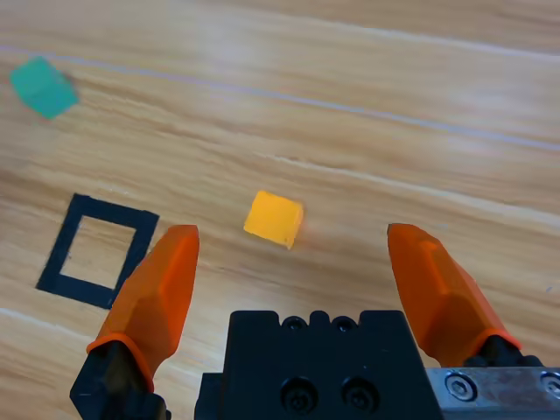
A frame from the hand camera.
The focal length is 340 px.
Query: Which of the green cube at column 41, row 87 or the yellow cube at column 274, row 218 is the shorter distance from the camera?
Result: The closer one is the yellow cube.
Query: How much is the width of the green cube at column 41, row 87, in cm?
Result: Around 4.9 cm, I'd say.
